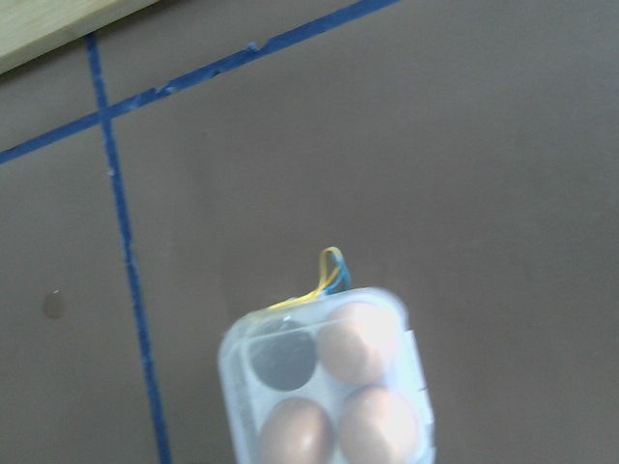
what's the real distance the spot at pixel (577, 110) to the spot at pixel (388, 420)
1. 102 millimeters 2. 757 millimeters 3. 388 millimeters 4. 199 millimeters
4. 199 millimeters
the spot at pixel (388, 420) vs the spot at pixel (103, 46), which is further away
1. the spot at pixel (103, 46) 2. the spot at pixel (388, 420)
1. the spot at pixel (103, 46)
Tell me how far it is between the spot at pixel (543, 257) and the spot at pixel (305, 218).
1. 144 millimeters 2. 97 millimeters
1. 144 millimeters
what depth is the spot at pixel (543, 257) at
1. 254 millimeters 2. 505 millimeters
1. 254 millimeters
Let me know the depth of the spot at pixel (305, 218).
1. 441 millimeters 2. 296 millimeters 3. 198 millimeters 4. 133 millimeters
2. 296 millimeters
